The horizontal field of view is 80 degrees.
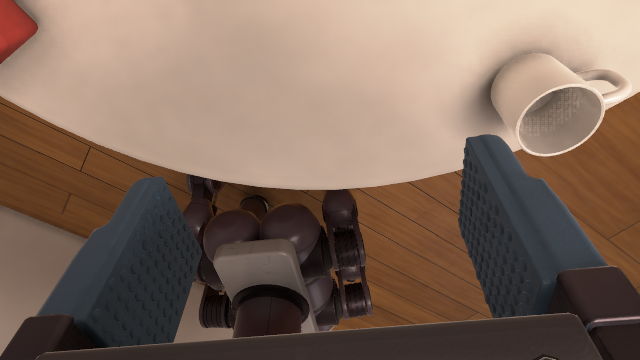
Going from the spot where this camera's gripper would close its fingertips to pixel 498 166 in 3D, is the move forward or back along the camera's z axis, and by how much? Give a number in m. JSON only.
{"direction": "back", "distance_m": 0.031}

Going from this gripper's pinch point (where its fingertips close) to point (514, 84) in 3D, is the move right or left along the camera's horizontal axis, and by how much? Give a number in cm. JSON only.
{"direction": "right", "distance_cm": 19.4}

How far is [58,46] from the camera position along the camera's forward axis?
0.406 m

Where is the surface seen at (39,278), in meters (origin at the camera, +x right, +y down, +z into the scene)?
(-1.091, 0.383, 1.499)

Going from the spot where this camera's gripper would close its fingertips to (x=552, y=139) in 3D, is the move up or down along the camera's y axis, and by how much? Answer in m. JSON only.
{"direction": "up", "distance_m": 0.049}

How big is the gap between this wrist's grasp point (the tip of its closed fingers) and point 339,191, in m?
0.868

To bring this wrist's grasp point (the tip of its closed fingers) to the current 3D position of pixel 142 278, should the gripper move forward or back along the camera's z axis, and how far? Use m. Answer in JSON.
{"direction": "back", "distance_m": 0.025}

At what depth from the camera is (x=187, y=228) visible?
13.6 centimetres

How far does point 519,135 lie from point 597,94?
7.7cm

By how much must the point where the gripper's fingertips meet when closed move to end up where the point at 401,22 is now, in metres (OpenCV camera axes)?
(0.083, -0.165, 0.255)

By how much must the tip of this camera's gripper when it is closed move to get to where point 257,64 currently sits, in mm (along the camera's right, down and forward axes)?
(-67, -132, 285)

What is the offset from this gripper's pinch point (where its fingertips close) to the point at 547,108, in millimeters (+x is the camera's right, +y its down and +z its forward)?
(253, -87, 297)

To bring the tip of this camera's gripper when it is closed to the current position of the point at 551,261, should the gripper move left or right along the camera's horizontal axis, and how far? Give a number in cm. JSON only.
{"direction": "right", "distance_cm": 4.7}

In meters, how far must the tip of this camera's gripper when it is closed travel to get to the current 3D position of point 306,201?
1.425

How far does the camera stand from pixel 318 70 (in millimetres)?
419

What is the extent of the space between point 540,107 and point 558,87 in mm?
104

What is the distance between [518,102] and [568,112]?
7.8 cm

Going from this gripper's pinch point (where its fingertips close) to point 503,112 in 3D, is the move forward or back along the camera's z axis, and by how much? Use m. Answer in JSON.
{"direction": "forward", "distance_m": 0.264}

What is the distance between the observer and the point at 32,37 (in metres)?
0.401

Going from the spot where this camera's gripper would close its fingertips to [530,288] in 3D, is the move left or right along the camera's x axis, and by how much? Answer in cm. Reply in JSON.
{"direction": "right", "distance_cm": 4.4}
